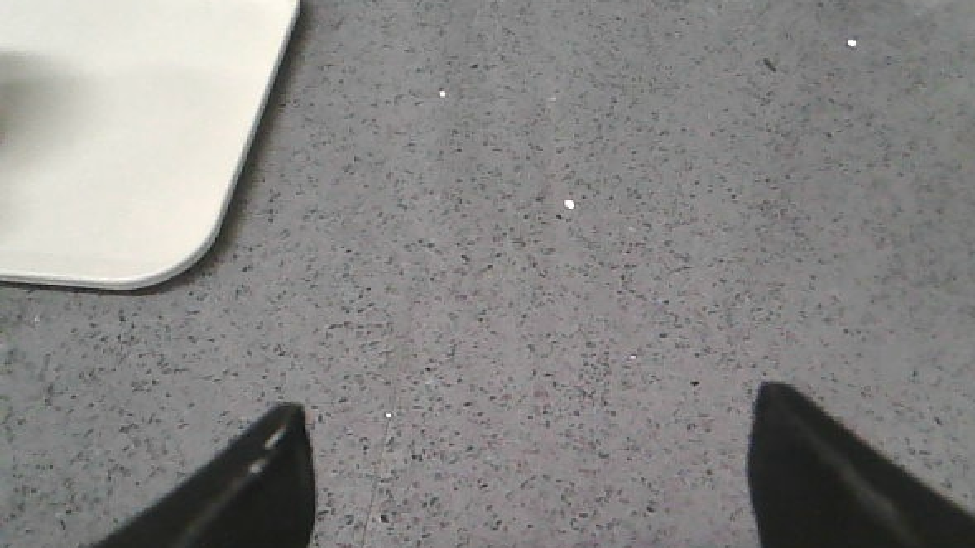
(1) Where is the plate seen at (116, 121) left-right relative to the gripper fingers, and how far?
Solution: 20.8cm to the left.
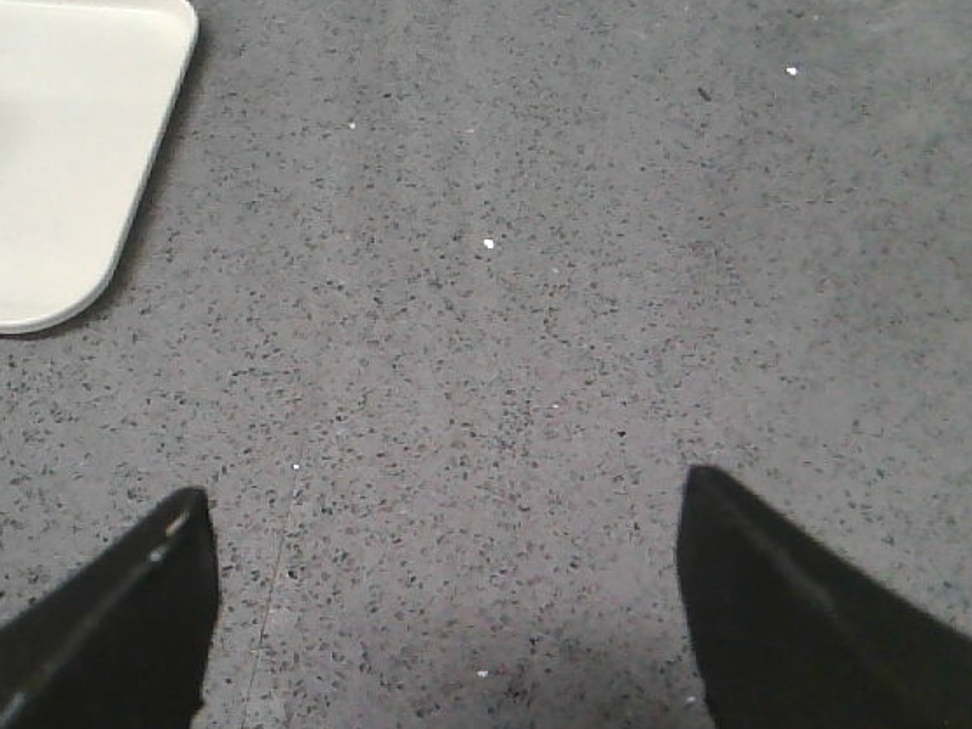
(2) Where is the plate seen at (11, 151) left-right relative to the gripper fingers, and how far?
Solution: 20.5cm to the left.
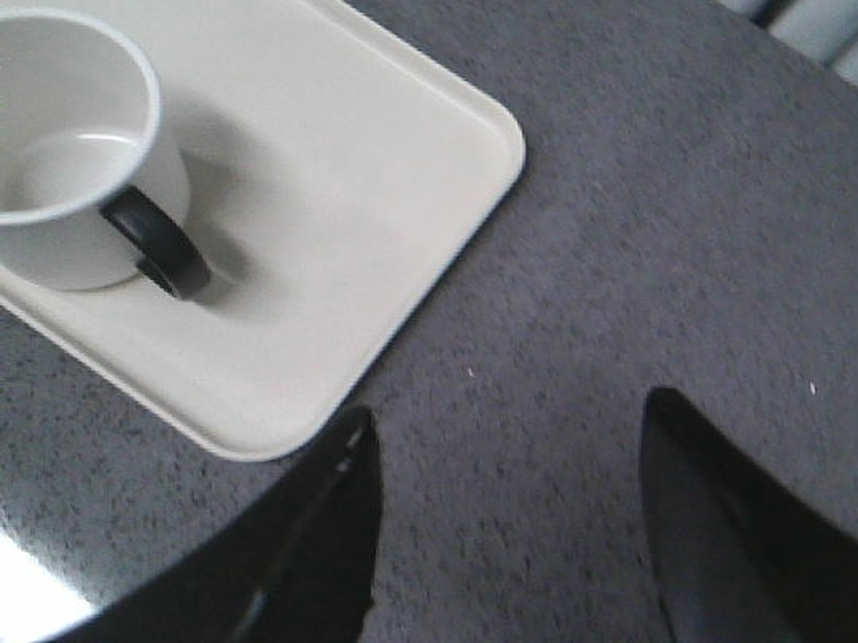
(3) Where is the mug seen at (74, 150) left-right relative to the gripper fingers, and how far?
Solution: 21.2cm to the left.
